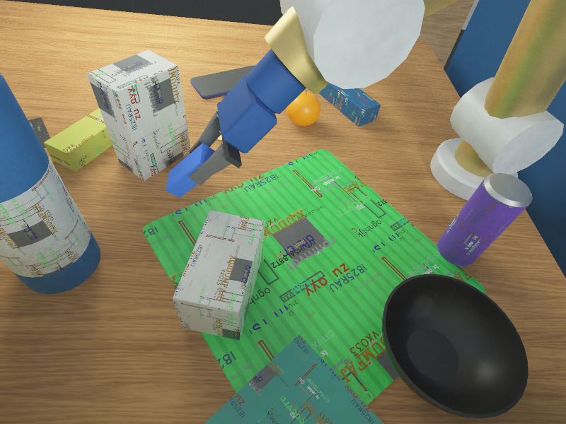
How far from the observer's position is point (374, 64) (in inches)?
12.54

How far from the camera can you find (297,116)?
0.620m

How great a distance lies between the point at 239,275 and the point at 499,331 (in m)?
0.290

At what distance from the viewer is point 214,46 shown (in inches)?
32.51

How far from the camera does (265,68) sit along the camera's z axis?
13.38 inches

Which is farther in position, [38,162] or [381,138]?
[381,138]

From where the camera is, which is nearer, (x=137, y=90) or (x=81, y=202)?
(x=137, y=90)

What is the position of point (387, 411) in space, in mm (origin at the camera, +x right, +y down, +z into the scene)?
(107, 205, 354)

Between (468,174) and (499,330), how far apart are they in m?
0.263

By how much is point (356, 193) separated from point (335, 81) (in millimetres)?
257

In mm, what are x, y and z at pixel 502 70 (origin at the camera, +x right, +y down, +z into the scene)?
(288, -186, 453)

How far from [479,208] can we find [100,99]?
0.492m

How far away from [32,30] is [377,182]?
0.857 m

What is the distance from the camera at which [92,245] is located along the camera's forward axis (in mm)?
414

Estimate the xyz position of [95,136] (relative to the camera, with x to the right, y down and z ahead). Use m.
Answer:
(-0.290, -0.118, 0.535)

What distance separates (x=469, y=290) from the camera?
0.396m

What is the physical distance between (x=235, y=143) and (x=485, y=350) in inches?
14.04

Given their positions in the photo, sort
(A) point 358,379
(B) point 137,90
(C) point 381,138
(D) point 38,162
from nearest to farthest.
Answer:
1. (D) point 38,162
2. (A) point 358,379
3. (B) point 137,90
4. (C) point 381,138

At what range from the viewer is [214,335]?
388 mm

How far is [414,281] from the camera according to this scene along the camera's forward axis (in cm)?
39.8

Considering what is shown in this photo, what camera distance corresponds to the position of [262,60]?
345 millimetres

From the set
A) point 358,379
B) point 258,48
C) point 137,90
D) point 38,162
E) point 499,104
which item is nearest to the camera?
point 38,162

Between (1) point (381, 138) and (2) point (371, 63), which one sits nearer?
(2) point (371, 63)
